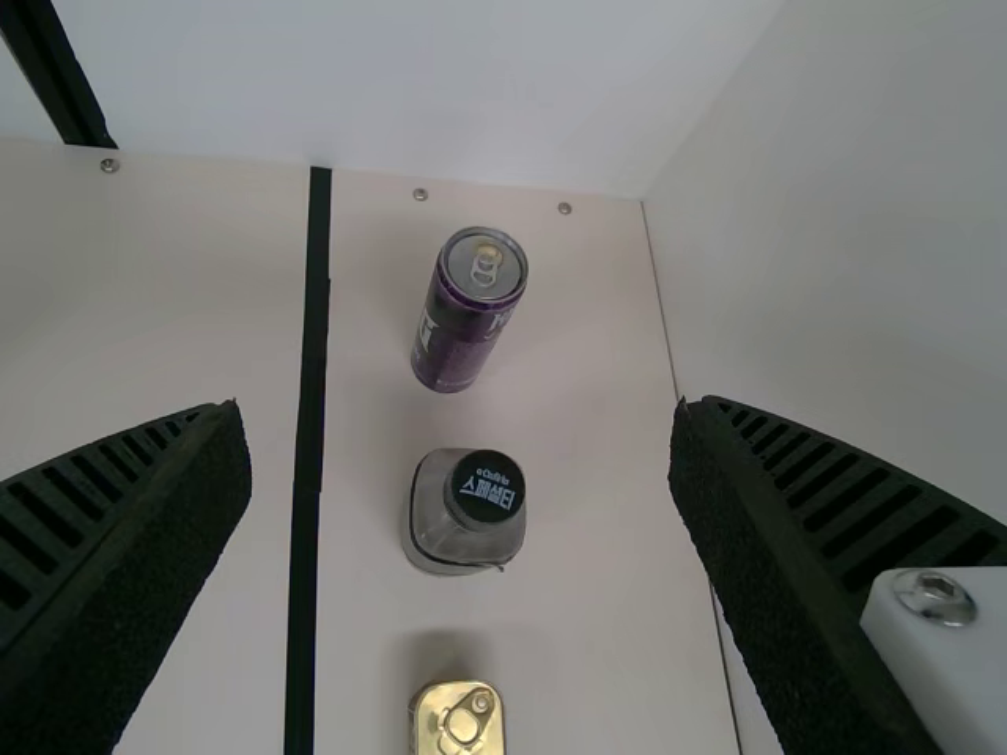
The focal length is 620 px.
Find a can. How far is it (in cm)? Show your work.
Location: (480, 271)
Edge pixels: (428, 291), (502, 328)
Apparent span = sqrt((502 - 428)**2 + (328 - 291)**2) = 83 px
Actual span ~ 5.3 cm
Distance = focal length * actual span / apparent span = 620 * 5.3 / 83 = 39.6 cm
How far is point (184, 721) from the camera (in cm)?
37.7
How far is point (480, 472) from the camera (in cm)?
31.2
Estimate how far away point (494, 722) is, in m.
0.376
